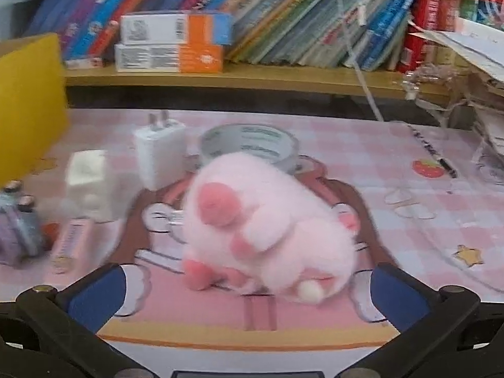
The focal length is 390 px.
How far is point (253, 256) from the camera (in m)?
0.205
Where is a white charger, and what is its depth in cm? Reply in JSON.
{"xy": [158, 150], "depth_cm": 31.8}
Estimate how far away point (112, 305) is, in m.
0.113
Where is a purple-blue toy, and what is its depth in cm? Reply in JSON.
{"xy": [11, 225], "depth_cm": 22.6}
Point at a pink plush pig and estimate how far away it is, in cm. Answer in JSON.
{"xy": [264, 228], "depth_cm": 20.0}
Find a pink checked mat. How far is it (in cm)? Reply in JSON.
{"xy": [492, 223], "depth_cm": 30.2}
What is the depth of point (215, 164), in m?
0.223
